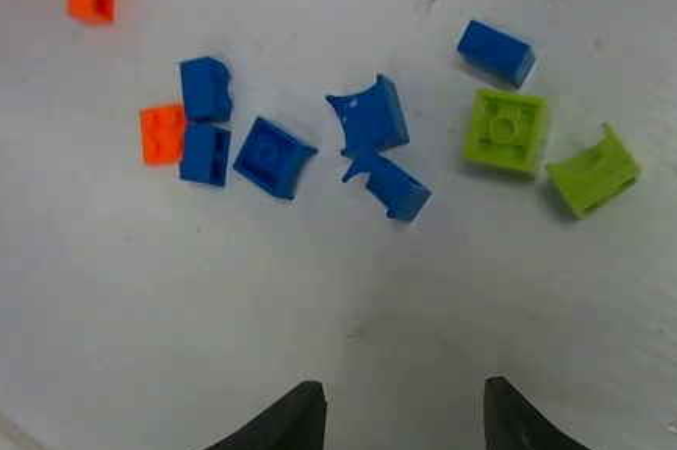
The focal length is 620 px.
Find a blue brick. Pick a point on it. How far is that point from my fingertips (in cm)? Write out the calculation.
Where the fingertips would meet: pixel (403, 392), depth ≈ 14.9 cm
Blue brick: pixel (208, 103), depth ≈ 16.7 cm
Forward = object depth − fingertip depth = 16.7 − 14.9 = 1.8 cm
Right of the fingertips ≈ -5.4 cm
Down from the fingertips ≈ -7.6 cm
Straight-line distance = √(forward² + right² + down²) = √(1.8² + (-5.4)² + (-7.6)²) = 9.5 cm
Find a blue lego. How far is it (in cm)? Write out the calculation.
Pixel: (487, 49)
Opposite edges: (463, 36), (531, 70)
Apparent span = √((531 − 463)² + (70 − 36)²) = 76 px
Physical span ≈ 1.7 cm
Distance from the camera = focal length × physical span ÷ apparent span = 620 × 1.7 ÷ 76 = 13.9 cm
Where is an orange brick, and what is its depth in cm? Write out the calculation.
Pixel: (163, 124)
Opposite edges: (163, 107), (163, 163)
Apparent span = 163 − 107 = 56 px
Physical span ≈ 1.6 cm
Distance from the camera = focal length × physical span ÷ apparent span = 620 × 1.6 ÷ 56 = 17.7 cm
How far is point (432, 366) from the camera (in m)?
0.161
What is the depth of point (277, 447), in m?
0.103
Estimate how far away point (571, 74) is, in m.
0.145
